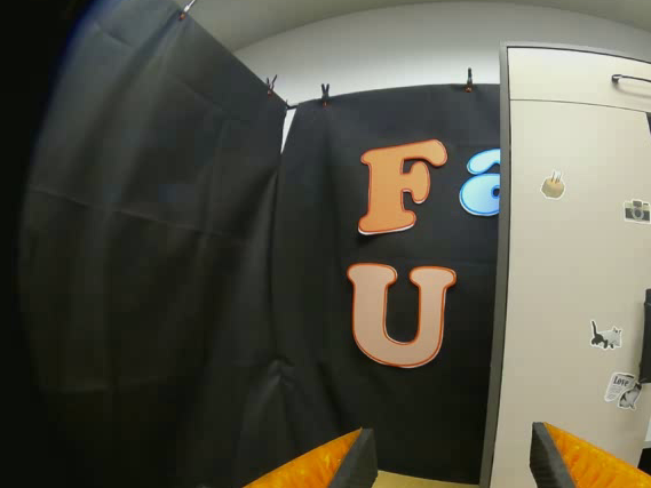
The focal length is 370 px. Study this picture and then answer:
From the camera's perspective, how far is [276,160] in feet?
5.06

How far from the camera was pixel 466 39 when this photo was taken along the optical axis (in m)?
1.78

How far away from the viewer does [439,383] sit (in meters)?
0.96

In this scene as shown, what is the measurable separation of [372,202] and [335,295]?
379 millimetres

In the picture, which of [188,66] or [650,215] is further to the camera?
[188,66]

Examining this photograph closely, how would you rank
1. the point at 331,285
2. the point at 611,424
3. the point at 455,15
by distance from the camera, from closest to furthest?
the point at 611,424 → the point at 331,285 → the point at 455,15

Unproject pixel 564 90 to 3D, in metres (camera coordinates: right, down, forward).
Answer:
(0.373, -0.313, 0.469)

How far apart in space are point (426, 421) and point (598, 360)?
75.0cm

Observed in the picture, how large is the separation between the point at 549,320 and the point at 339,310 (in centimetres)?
86.6

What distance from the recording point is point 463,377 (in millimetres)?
917

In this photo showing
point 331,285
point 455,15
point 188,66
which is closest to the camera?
point 188,66

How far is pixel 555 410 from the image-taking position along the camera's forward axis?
1.271ft

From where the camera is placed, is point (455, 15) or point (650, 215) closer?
point (650, 215)

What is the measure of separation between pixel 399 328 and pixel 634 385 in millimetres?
743

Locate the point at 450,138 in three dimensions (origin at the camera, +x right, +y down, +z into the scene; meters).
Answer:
(0.375, -0.389, 1.072)

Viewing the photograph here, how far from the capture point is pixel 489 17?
173.9cm

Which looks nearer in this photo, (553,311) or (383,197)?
(553,311)

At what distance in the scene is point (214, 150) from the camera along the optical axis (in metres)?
1.14

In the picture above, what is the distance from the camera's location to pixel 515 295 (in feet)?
1.48

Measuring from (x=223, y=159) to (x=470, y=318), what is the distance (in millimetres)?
981

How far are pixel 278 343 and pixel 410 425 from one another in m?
0.61

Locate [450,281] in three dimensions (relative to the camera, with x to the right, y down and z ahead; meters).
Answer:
(0.346, 0.120, 0.970)

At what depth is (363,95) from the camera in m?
1.41
